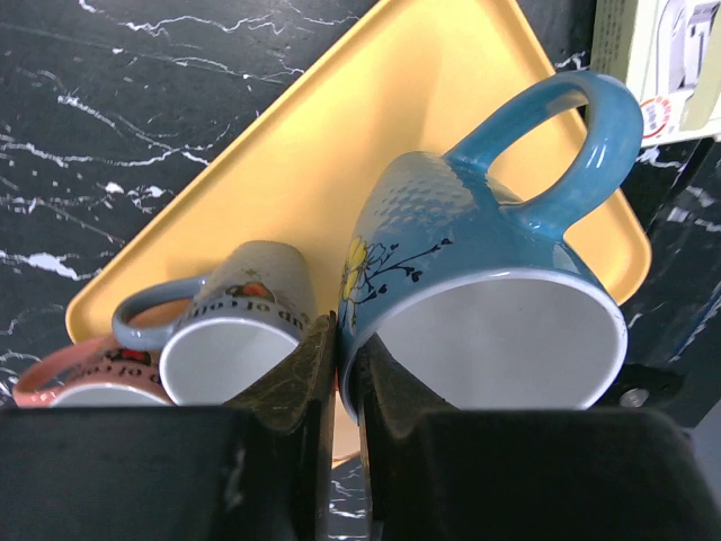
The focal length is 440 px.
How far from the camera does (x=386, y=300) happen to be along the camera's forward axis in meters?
0.114

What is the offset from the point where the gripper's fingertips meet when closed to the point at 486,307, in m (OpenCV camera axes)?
(0.055, -0.005, 0.026)

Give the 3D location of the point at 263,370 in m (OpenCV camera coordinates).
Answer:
(-0.047, 0.051, 0.231)

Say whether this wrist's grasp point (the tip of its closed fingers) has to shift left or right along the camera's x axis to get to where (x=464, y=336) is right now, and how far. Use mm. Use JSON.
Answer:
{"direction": "right", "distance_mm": 47}

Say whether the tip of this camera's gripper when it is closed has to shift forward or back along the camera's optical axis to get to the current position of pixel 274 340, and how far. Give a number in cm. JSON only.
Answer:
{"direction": "forward", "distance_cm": 3.1}

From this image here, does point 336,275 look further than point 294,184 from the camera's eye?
Yes

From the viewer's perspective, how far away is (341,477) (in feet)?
1.237

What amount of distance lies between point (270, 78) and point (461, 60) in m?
0.091

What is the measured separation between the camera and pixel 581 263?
0.116 meters

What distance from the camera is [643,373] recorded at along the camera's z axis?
12.77 inches

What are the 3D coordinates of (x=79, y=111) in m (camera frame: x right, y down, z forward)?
(-0.135, -0.080, 0.216)

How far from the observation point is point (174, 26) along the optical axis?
198 millimetres

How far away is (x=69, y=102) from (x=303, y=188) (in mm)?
121

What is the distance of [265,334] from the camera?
0.581ft

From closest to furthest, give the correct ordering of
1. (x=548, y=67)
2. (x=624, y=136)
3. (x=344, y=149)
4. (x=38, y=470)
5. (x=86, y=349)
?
(x=38, y=470) → (x=624, y=136) → (x=548, y=67) → (x=344, y=149) → (x=86, y=349)

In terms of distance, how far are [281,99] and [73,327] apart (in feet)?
0.623

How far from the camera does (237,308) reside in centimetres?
17.7

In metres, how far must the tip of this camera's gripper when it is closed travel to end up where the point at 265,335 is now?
0.044

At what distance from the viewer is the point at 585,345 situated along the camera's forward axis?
0.131 metres

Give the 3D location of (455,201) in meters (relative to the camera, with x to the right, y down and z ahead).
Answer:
(0.031, -0.022, 0.133)

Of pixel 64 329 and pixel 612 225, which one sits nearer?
pixel 612 225

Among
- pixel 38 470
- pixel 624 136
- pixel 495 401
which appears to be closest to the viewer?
pixel 38 470

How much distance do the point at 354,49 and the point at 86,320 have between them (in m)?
0.225

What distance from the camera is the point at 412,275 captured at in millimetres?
113

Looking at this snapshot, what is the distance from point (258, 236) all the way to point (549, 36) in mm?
177

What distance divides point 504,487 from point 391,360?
0.245ft

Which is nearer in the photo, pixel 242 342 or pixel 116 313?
pixel 116 313
